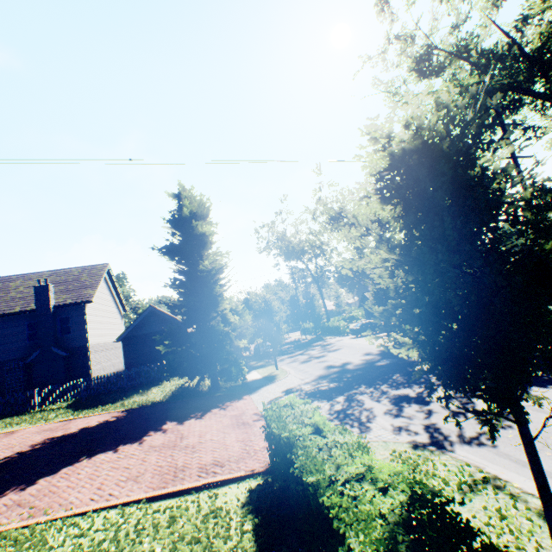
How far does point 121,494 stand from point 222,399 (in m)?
8.91

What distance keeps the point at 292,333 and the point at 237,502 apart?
56743mm

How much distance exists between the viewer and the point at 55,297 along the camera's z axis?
74.4 feet

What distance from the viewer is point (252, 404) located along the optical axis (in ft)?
47.3

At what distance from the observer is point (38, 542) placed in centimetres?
554

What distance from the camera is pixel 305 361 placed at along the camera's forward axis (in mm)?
23625

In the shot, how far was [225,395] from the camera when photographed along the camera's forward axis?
1680 centimetres

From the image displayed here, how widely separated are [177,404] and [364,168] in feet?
53.4

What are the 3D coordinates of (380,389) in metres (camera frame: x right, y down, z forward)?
(4.80, 5.20, 12.65)

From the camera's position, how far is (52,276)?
2573 centimetres

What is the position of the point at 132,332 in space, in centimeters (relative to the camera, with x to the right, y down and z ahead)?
(-1185, 466, 2277)

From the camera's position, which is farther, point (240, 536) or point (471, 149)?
point (240, 536)

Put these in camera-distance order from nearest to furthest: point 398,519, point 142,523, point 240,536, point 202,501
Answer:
point 398,519 → point 240,536 → point 142,523 → point 202,501

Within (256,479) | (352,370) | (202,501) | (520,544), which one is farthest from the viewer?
(352,370)

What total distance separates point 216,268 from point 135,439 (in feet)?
37.4

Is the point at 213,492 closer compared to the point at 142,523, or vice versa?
the point at 142,523

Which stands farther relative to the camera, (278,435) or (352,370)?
(352,370)

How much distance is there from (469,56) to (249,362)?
28.9 m

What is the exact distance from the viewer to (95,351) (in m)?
22.8

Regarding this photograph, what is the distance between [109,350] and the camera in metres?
26.1

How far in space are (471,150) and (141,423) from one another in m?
15.3

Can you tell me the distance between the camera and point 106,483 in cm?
771

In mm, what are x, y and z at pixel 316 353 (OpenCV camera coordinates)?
(4008, 7552, 27000)
